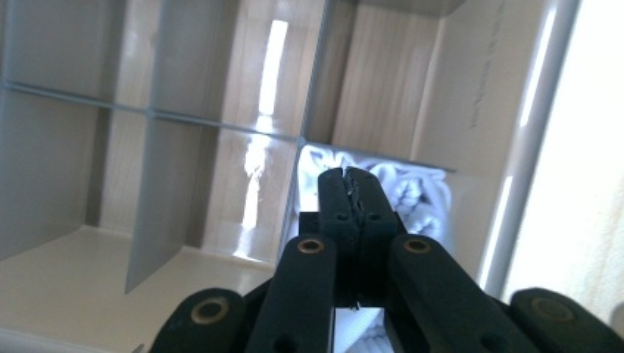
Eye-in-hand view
farther from camera (the spot at pixel [168, 244] vs the spot at pixel [507, 46]): The spot at pixel [168, 244].
depth at the spot at pixel [589, 41]: 6 inches.
the spot at pixel [507, 46] → the spot at pixel [237, 21] length: 5 inches.
depth at the spot at pixel [295, 53]: 6 inches.
